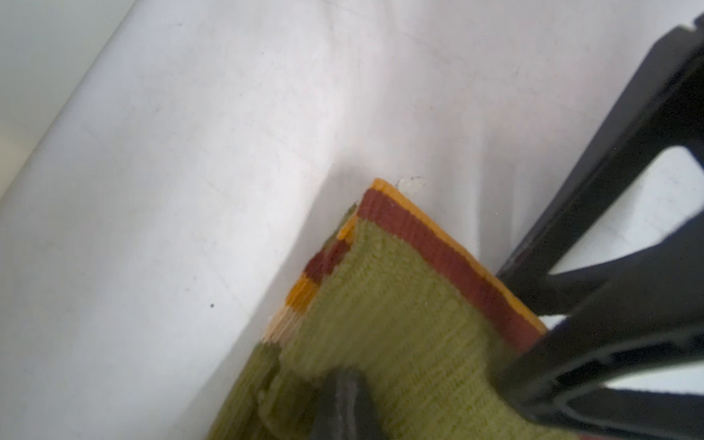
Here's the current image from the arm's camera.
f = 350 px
Could you estimate how far the spot at pixel [561, 331] is from the camera? Reply in plain English.

Measured from the camera, the spot at pixel [561, 331] is 7.9 cm away.

Please give distance of the spot at pixel [252, 402] from the spot at pixel [222, 236]. Reply in plain English.

As the crow flies, the spot at pixel [252, 402] to the spot at pixel [222, 236] is 4.4 cm.

In this picture, how far from the camera is the spot at pixel [573, 389]? Reply in plain English.

As far as I can tell, the spot at pixel [573, 389] is 7.8 cm from the camera.

Find the real distance, not the image one, between the spot at pixel [346, 0] and the spot at pixel [573, 389]. Reply in plain English.

The actual distance between the spot at pixel [346, 0] and the spot at pixel [573, 389] is close to 12.6 cm.

does the camera sit more than 6 cm from the spot at pixel [346, 0]
Return a boolean.

True

Say which is nearer to the lens: the spot at pixel [292, 292] or the spot at pixel [456, 16]. Reply in plain English.

Of the spot at pixel [292, 292] and the spot at pixel [456, 16], nearest the camera position is the spot at pixel [292, 292].

